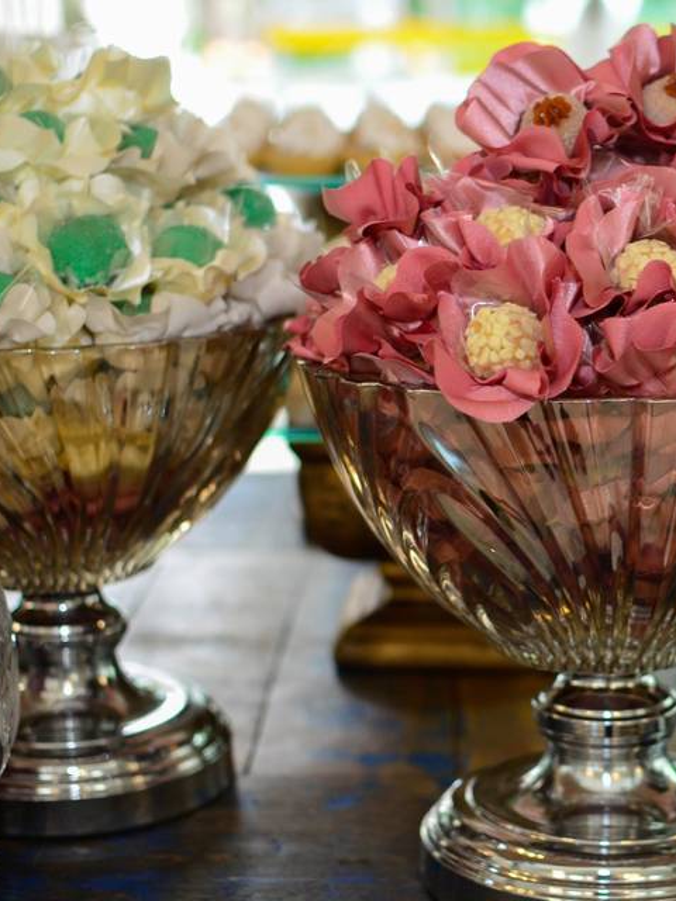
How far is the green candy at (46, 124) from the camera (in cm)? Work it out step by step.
Opposite edges: (23, 112), (64, 138)
Real size ≈ 2.2 cm
Size in the image = √((64 - 23)² + (138 - 112)²) = 49 px
Focal length ≈ 1570 px
Depth = focal length · real size / size in the image = 1570 · 2.2 / 49 = 70.5 cm
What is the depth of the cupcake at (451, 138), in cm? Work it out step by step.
Opposite edges: (429, 107), (459, 161)
Real size ≈ 4.2 cm
Size in the image = √((459 - 429)² + (161 - 107)²) = 62 px
Depth = focal length · real size / size in the image = 1570 · 4.2 / 62 = 106.4 cm
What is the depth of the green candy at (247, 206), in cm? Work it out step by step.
Opposite edges: (241, 184), (266, 227)
Real size ≈ 2.5 cm
Size in the image = √((266 - 241)² + (227 - 184)²) = 50 px
Depth = focal length · real size / size in the image = 1570 · 2.5 / 50 = 78.5 cm
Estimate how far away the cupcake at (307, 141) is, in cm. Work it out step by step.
Opposite edges: (261, 146), (345, 146)
Real size ≈ 5.9 cm
Size in the image = 345 - 261 = 84 px
Depth = focal length · real size / size in the image = 1570 · 5.9 / 84 = 110.3 cm
